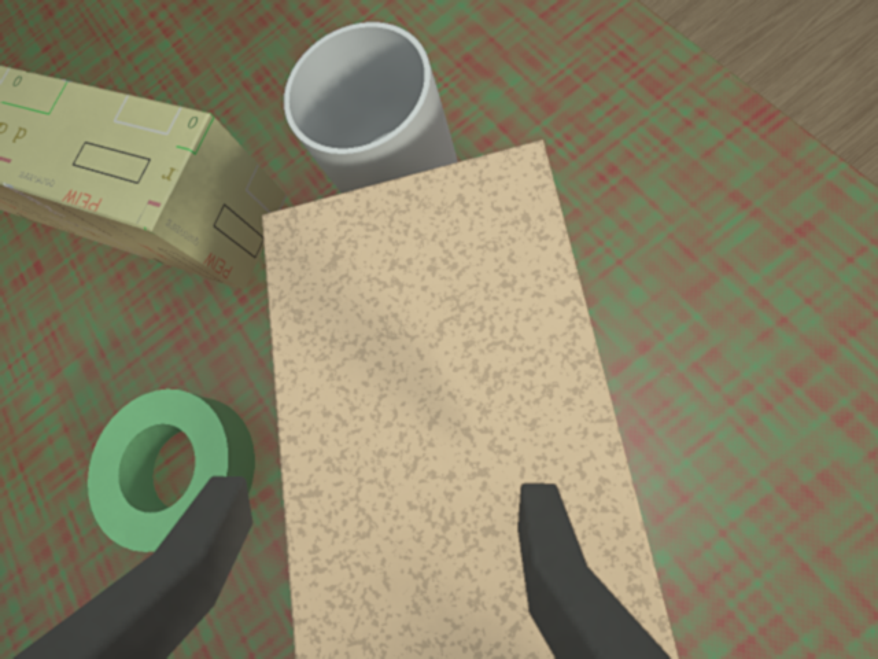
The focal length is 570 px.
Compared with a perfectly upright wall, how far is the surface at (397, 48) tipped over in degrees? About 0 degrees
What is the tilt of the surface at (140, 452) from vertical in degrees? About 0 degrees
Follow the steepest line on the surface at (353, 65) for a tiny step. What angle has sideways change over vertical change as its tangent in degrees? About 1 degree
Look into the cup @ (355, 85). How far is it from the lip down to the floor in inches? About 2 inches
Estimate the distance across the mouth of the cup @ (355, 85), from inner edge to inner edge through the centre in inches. About 2 inches
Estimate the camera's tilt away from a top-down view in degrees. About 20 degrees
